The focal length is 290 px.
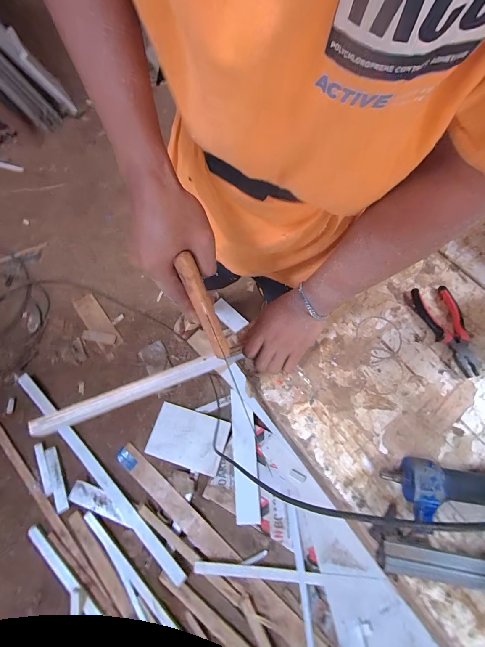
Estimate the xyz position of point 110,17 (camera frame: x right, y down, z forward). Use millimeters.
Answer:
(-107, -248, 232)

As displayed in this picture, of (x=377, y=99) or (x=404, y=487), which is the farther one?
(x=404, y=487)

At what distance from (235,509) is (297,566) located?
263mm

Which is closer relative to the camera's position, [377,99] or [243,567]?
[377,99]

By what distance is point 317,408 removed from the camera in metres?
0.44

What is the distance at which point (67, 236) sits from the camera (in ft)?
5.21

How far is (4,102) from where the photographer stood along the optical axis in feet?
5.17

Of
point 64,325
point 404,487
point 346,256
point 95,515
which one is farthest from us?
point 64,325

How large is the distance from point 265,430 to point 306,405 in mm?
739

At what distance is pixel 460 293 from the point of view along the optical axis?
0.51 m

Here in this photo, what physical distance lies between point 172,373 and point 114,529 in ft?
3.10

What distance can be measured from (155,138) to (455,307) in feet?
1.69

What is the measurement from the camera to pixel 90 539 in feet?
3.34

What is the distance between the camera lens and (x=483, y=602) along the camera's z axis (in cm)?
34.7

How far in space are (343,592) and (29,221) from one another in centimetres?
221.4

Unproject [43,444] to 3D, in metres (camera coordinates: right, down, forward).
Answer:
(-0.773, 0.470, 1.108)

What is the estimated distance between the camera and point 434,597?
350mm

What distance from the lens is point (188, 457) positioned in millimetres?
1092

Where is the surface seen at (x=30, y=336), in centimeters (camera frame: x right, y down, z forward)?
(-100.9, 6.1, 136.0)

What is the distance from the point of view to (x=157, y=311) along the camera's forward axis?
1376mm

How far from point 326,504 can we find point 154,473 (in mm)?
627

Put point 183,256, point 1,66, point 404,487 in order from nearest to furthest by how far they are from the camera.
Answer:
point 183,256 → point 404,487 → point 1,66
